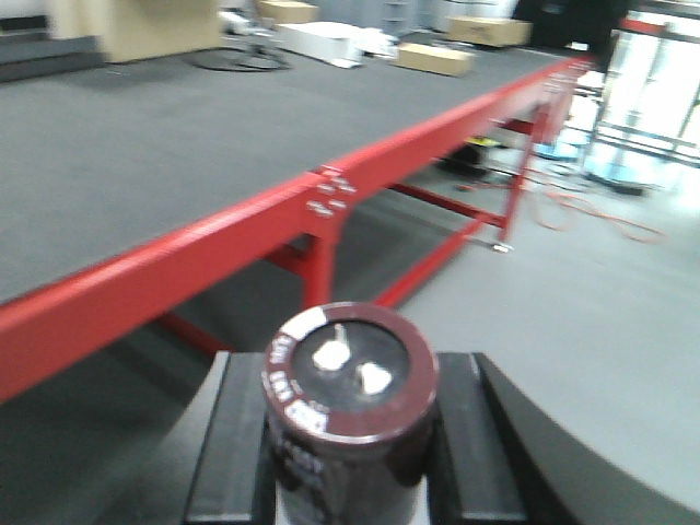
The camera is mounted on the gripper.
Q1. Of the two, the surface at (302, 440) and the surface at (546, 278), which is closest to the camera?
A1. the surface at (302, 440)

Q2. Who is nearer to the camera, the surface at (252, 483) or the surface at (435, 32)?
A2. the surface at (252, 483)

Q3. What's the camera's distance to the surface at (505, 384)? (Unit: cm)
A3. 10.3 centimeters

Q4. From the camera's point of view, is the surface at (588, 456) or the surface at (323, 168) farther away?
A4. the surface at (323, 168)

